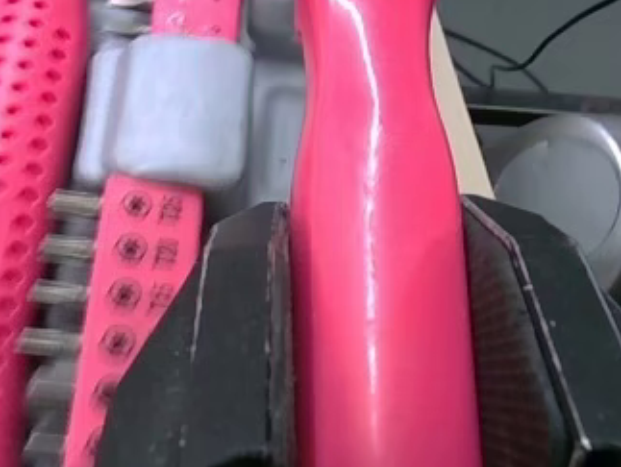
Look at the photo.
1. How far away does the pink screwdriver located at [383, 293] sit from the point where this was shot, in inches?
3.1
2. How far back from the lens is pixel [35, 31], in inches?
5.1
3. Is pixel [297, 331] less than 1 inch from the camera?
no
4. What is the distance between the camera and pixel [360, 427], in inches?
2.8
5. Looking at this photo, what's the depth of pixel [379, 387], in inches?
2.9
